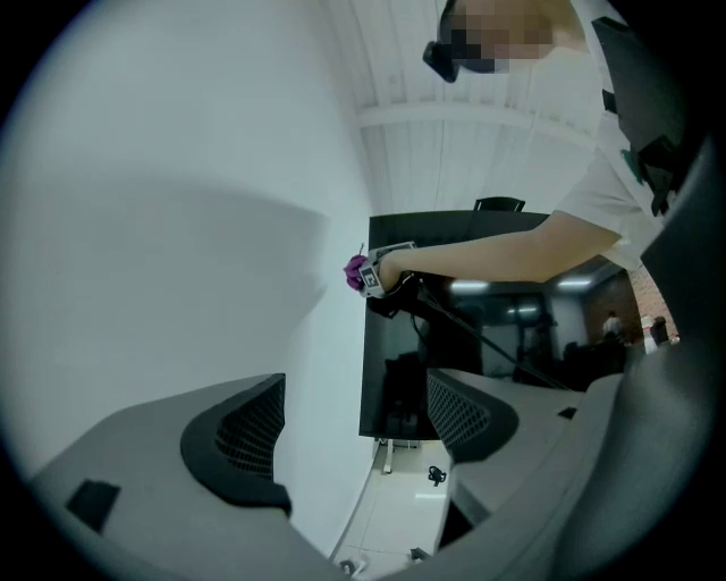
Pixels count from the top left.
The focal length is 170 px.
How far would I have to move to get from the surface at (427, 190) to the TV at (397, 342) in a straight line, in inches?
73.5 in
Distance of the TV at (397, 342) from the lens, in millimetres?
412 mm
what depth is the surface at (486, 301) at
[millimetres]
397 mm
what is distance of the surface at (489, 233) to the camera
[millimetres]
477 mm
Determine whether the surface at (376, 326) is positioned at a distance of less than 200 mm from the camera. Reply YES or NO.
NO
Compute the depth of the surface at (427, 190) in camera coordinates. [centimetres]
166.5 cm
